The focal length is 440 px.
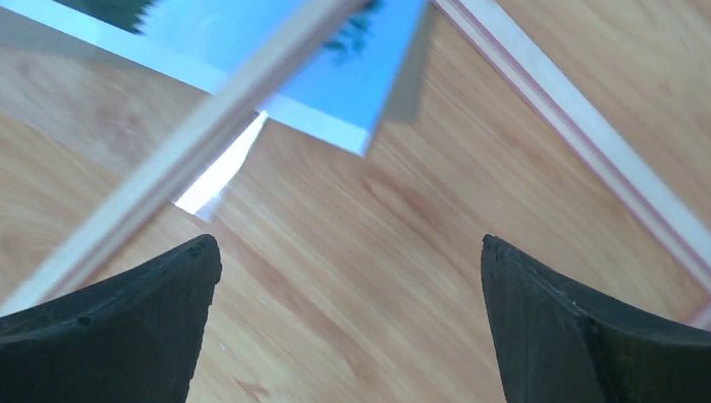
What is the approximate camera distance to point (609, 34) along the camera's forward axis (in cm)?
27.8

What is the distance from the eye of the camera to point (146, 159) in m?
0.290

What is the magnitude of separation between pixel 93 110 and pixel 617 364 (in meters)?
0.319

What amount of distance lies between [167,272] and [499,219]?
22.4 centimetres

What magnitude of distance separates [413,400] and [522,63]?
0.231 metres

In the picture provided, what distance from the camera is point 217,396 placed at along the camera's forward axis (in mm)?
296

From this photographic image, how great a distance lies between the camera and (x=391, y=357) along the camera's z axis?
0.960 ft

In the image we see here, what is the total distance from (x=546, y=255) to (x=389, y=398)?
14.0cm

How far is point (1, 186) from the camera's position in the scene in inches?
11.55

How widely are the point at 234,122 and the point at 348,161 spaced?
3.09 inches

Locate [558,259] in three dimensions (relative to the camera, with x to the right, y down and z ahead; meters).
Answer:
(0.133, 0.038, 0.286)

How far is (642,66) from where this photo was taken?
27.8 cm

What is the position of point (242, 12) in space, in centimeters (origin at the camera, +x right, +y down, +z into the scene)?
(-7.2, -12.1, 28.1)

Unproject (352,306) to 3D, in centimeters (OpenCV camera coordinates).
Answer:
(-0.2, 6.9, 29.2)

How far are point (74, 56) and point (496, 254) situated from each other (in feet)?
0.970

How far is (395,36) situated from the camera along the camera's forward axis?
0.280 m

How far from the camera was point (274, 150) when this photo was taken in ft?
0.944

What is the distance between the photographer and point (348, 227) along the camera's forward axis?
0.949 ft
